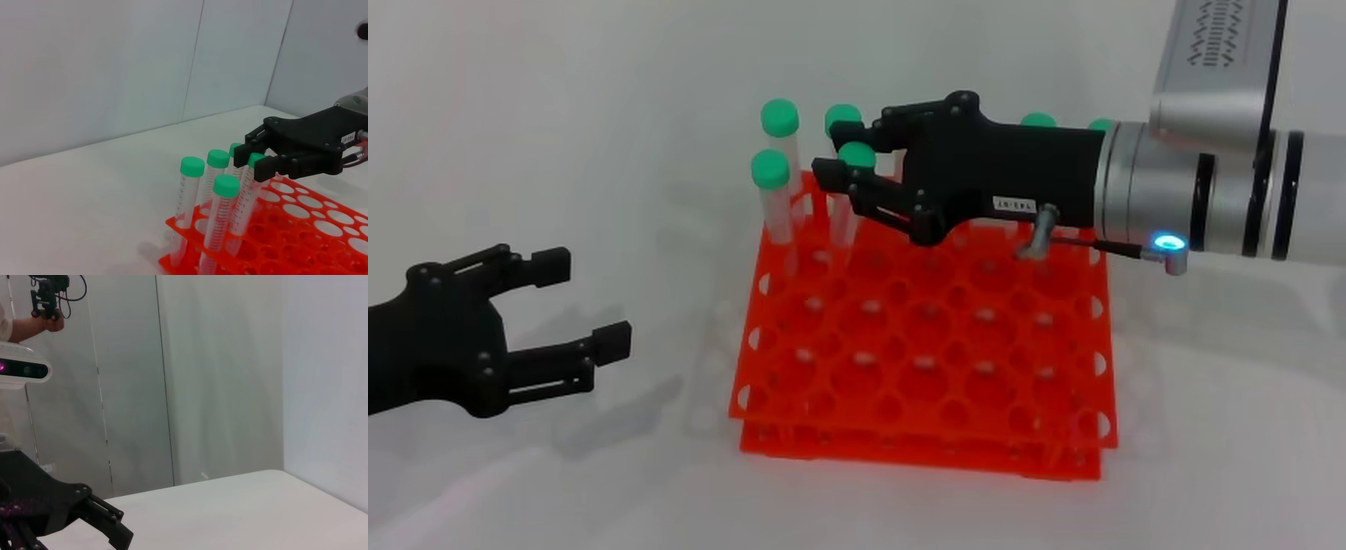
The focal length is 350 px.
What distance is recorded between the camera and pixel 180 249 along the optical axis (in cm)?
33.3

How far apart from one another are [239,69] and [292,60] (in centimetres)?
19.8

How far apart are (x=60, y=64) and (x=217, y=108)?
43.8 cm

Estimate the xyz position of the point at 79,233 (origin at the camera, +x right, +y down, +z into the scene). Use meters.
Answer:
(-0.107, 0.101, 0.374)

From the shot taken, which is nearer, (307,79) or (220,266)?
(220,266)

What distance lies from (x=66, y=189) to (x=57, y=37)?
0.203 m

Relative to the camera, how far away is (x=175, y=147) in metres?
0.628

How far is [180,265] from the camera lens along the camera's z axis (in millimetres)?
338

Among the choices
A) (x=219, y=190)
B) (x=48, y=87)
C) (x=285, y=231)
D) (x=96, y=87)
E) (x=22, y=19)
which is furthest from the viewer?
(x=96, y=87)

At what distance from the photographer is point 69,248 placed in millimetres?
351

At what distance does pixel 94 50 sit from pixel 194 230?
0.327 meters

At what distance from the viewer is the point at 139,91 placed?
2.050ft

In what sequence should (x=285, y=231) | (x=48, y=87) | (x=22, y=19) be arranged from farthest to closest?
(x=48, y=87) > (x=22, y=19) > (x=285, y=231)

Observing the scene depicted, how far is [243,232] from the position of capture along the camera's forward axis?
328 mm

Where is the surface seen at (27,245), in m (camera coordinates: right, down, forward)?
(-0.148, 0.105, 0.345)

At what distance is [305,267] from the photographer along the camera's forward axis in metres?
0.306

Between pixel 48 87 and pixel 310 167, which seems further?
pixel 48 87

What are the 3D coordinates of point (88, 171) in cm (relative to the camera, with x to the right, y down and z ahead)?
(-12.9, 4.6, 49.8)

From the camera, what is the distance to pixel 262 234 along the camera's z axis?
0.343 metres

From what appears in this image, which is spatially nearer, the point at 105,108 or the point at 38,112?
the point at 38,112

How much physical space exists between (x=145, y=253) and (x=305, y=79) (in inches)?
29.49

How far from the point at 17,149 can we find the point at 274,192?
35.1cm

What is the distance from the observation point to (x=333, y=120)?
1.070 ft
